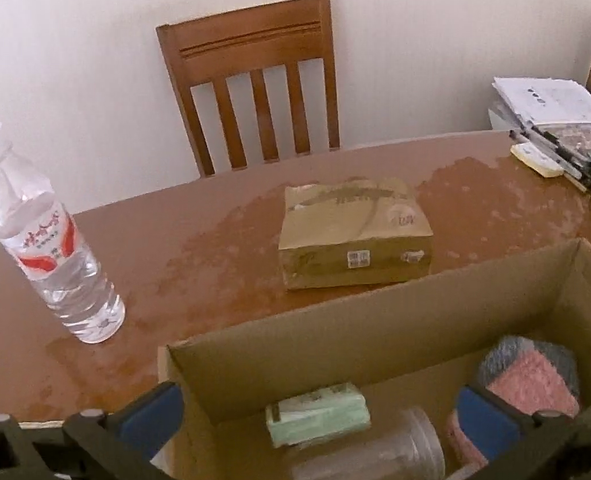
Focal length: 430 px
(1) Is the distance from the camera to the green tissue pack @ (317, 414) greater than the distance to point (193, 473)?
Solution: Yes
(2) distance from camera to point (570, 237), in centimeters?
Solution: 40.4
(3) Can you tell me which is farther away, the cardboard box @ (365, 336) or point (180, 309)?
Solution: point (180, 309)
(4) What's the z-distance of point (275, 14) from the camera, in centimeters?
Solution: 86.1
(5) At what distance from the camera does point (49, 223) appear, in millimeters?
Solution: 283
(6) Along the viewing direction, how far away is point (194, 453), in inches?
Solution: 8.2
